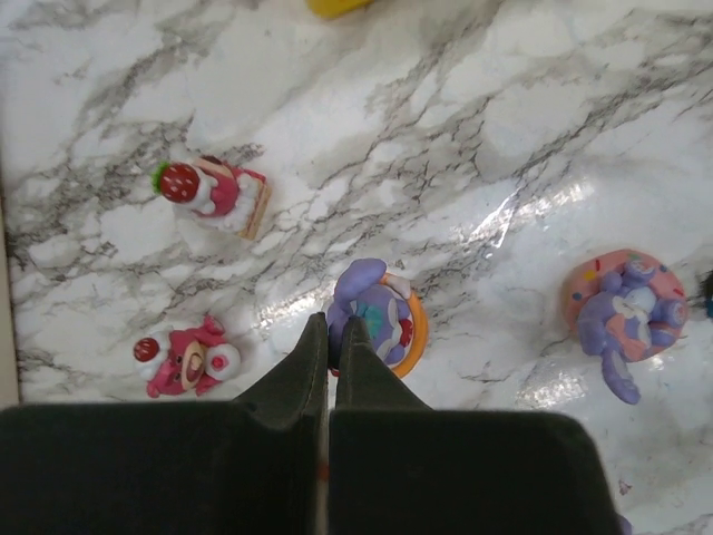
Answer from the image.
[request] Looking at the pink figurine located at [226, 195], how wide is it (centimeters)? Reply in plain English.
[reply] The pink figurine located at [226, 195] is approximately 3.4 centimeters in width.
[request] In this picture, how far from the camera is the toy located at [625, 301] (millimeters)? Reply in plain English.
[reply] The camera sees the toy located at [625, 301] at a depth of 219 millimeters.
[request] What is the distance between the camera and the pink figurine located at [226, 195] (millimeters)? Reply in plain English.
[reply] From the lens, the pink figurine located at [226, 195] is about 245 millimeters away.
